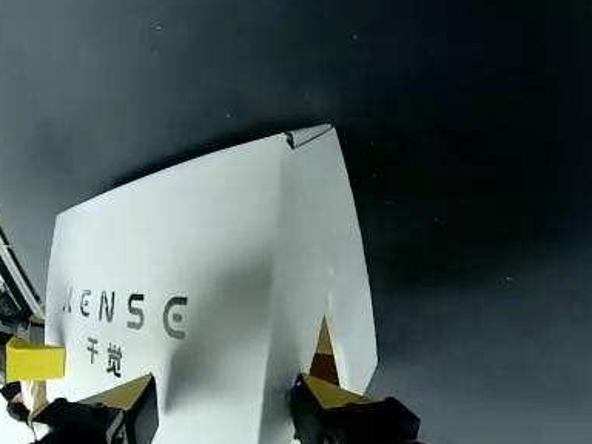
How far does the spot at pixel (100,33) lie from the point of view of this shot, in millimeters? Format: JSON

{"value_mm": 160}

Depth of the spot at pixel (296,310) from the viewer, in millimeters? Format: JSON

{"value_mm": 104}

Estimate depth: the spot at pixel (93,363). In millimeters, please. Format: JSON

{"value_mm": 136}

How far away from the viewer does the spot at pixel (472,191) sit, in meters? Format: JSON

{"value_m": 0.121}

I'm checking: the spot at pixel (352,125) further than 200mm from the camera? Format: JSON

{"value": false}

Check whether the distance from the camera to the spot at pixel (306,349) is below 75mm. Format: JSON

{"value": false}

